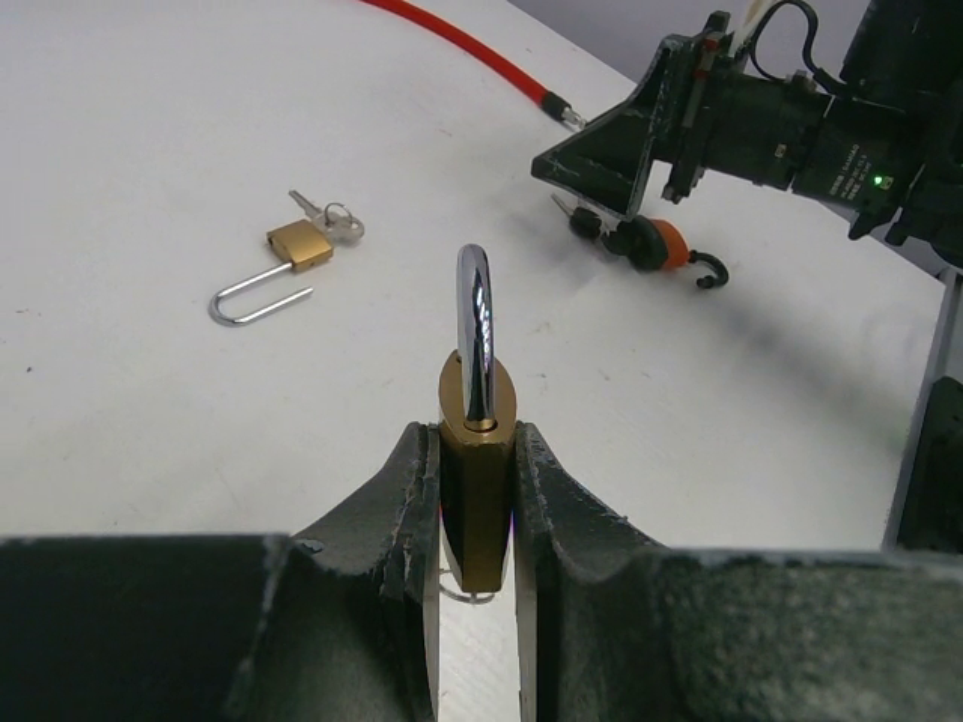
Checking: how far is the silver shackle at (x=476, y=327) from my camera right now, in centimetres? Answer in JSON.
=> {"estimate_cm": 11.3}
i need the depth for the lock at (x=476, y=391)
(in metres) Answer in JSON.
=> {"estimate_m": 0.114}
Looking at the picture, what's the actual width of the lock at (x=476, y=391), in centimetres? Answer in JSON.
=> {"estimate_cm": 1.6}
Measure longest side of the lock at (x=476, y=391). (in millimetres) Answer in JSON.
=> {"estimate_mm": 79}
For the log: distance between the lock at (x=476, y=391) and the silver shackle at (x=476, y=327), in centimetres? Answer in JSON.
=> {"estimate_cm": 1.2}
